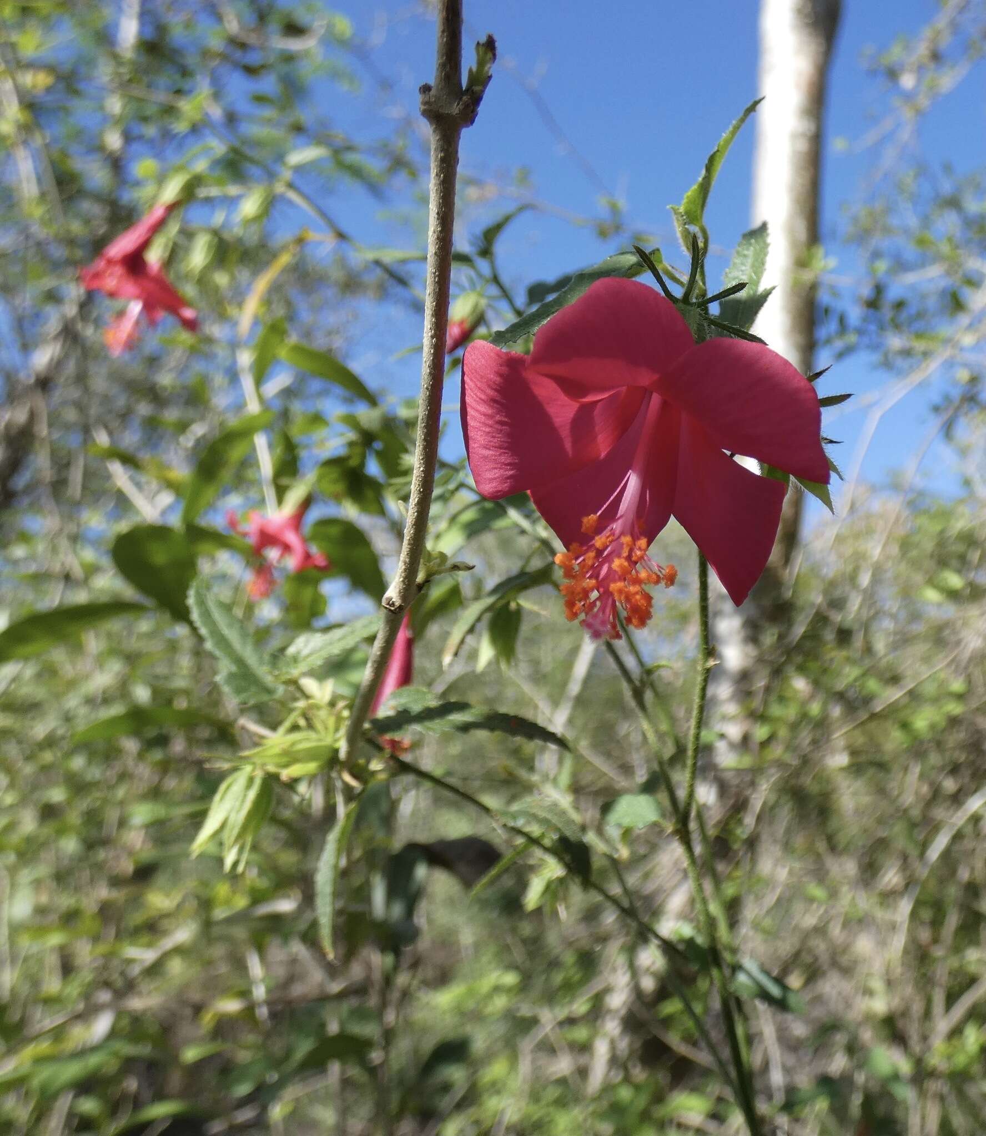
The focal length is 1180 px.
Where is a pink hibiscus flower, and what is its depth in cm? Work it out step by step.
Location: (639, 445)
Endpoints: (465, 388), (827, 480)
Size in the image = sqrt((827 - 465)^2 + (480 - 388)^2) = 374 px
Actual size ≈ 7.6 cm
Depth = focal length * actual size / size in the image = 1180 * 7.6 / 374 = 24.0 cm
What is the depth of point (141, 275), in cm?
48.2
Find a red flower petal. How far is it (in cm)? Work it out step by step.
Location: (724, 510)
Endpoints: (686, 415), (754, 583)
Size in the image = sqrt((754 - 686)^2 + (583 - 415)^2) = 181 px
Actual size ≈ 3.7 cm
Depth = focal length * actual size / size in the image = 1180 * 3.7 / 181 = 24.1 cm
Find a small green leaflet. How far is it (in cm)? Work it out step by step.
Location: (452, 718)
Endpoints: (374, 718), (568, 745)
Size in the image = sqrt((568 - 374)^2 + (745 - 718)^2) = 196 px
Actual size ≈ 4.2 cm
Depth = focal length * actual size / size in the image = 1180 * 4.2 / 196 = 25.3 cm
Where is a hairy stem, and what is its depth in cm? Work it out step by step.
Location: (699, 693)
Endpoints: (686, 827), (704, 557)
Size in the image = sqrt((704 - 686)^2 + (827 - 557)^2) = 271 px
Actual size ≈ 5.1 cm
Depth = focal length * actual size / size in the image = 1180 * 5.1 / 271 = 22.2 cm
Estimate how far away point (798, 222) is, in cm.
57.7
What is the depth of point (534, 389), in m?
0.238
